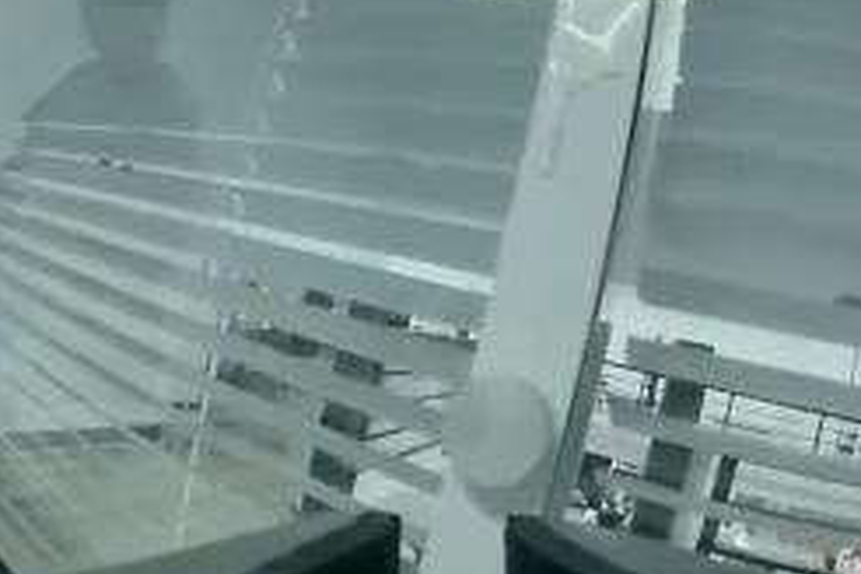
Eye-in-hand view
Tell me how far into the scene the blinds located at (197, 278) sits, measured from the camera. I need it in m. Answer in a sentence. Relative to the camera, the blinds located at (197, 278) sits at a depth of 0.253 metres.
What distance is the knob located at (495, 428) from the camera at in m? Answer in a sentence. The range from the camera to the knob located at (495, 428) is 0.148 metres.
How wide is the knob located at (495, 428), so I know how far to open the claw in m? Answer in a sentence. The knob located at (495, 428) measures 0.030 metres across.
